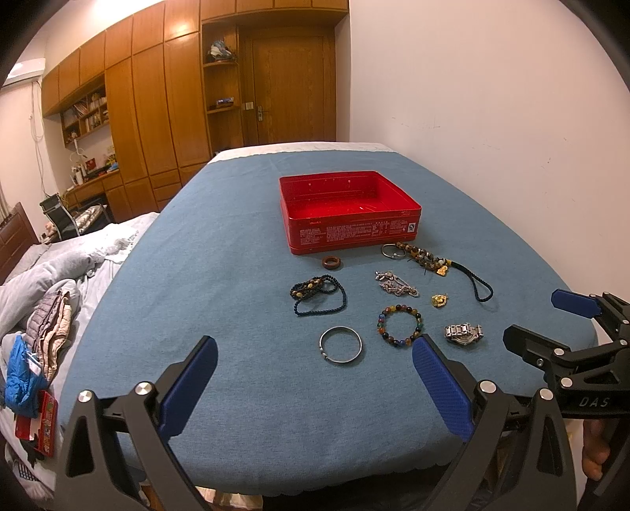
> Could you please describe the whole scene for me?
A blue-covered table holds an open red container and a scattering of jewellery and small accessories, with dark gripper jaws with blue pads reaching in from the bottom and right. Behind it is a room with tall wooden cabinets, a wooden door and a white wall. A bed with rumpled bedding and folded fabric is on the left.
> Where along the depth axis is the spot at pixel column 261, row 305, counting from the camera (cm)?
About 32.0 cm.
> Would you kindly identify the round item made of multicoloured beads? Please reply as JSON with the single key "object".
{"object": "beaded bracelet"}
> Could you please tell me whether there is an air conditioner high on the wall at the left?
Yes, there is a white air conditioner partly visible at the upper left.
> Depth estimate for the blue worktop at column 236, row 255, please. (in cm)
About 41.4 cm.
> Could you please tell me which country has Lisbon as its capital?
Lisbon is the capital of Portugal.
